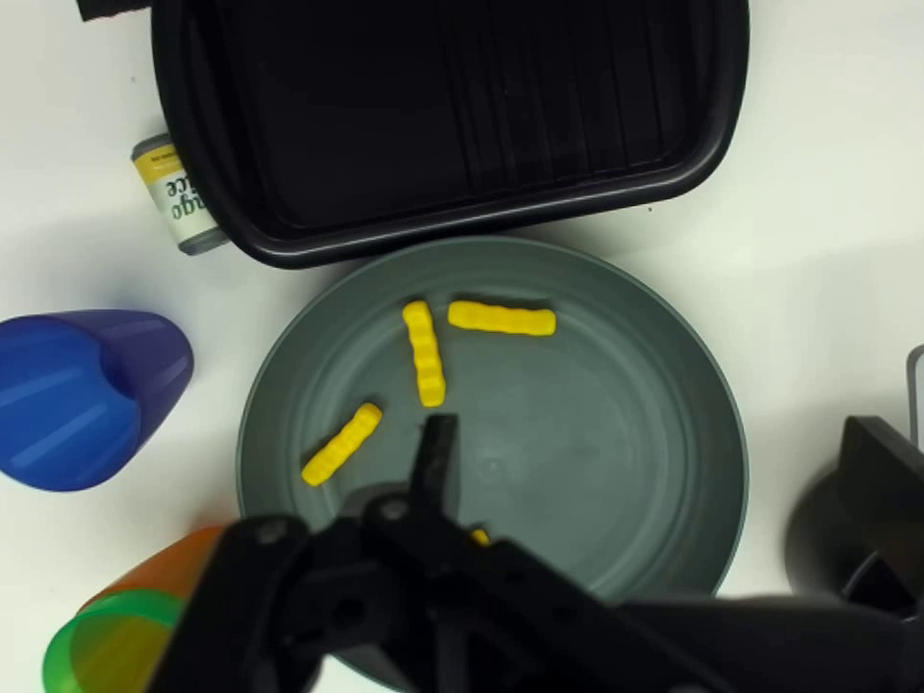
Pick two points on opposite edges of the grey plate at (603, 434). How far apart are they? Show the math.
Actual size ≈ 23.3 cm
Edge pixels: (270, 351), (747, 459)
Size in pixels = √((747 - 270)² + (459 - 351)²) = 489 px
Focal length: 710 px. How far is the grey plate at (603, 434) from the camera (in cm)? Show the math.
Distance = focal length · actual size / size in pixels = 710 · 23.3 / 489 = 33.8 cm
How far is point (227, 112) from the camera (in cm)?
32.3
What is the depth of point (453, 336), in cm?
35.9
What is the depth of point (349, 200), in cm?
34.1
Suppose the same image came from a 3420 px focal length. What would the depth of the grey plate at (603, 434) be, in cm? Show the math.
Distance = focal length · actual size / size in pixels = 3420 · 23.3 / 489 = 163.0 cm
